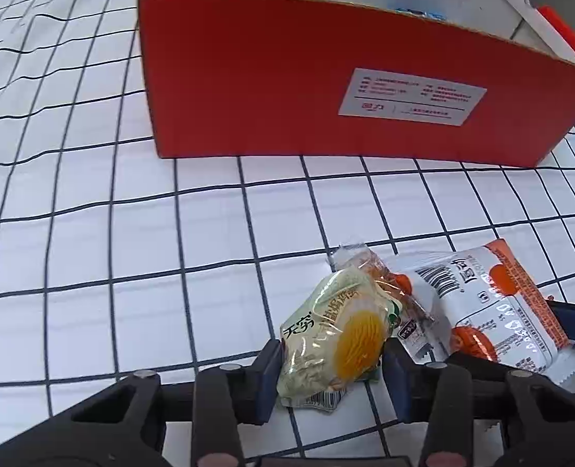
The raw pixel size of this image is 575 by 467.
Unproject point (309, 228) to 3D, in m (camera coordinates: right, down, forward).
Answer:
(0.012, -0.003, 0.210)

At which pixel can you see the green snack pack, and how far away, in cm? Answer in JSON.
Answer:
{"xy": [335, 338], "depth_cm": 13.4}

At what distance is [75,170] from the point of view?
21.1cm

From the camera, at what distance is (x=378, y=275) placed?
15.8cm

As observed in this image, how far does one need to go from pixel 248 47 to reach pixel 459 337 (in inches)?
6.32

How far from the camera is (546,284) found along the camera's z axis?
21.2 cm

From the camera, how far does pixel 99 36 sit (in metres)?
0.282

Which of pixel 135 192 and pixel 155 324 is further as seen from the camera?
pixel 135 192

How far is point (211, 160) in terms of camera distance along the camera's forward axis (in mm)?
225

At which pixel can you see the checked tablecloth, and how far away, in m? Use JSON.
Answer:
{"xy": [76, 221], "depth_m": 0.194}

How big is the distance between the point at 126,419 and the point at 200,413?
17mm

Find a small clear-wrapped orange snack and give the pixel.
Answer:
(378, 272)

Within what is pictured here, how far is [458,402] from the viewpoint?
0.074 metres

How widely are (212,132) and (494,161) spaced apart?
19.9 cm

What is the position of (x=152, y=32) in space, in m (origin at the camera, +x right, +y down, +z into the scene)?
(-0.060, -0.086, 0.144)

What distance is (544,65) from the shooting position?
16.5cm

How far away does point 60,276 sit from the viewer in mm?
177

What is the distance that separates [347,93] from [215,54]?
7.0 centimetres

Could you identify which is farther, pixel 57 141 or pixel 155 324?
pixel 57 141

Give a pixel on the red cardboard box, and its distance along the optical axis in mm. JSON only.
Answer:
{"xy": [337, 80], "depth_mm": 180}

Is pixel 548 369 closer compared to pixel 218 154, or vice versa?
pixel 548 369
